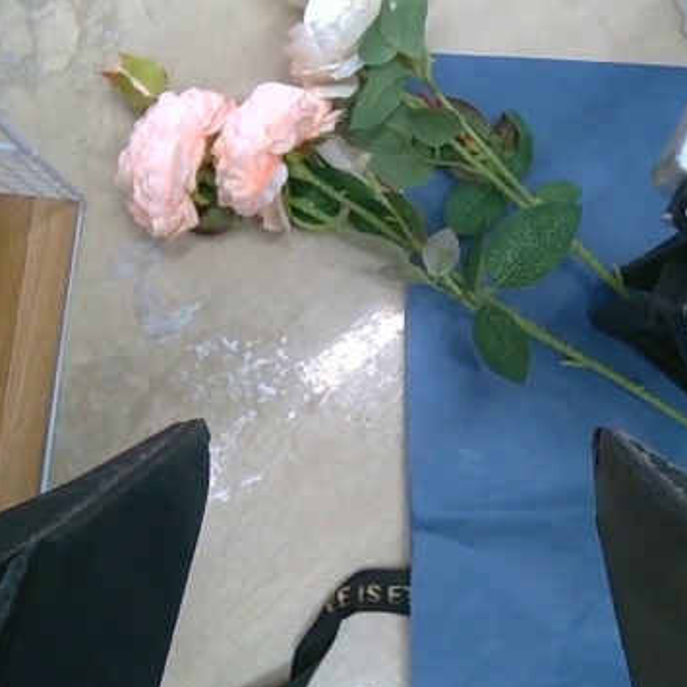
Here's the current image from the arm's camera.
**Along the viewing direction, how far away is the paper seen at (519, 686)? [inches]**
15.6 in.

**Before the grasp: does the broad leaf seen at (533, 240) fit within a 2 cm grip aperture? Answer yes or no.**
No.

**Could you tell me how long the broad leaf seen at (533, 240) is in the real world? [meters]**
0.049 m.

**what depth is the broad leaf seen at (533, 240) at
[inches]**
13.7 in.

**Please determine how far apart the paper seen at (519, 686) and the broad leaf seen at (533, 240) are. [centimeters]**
23.5 cm.

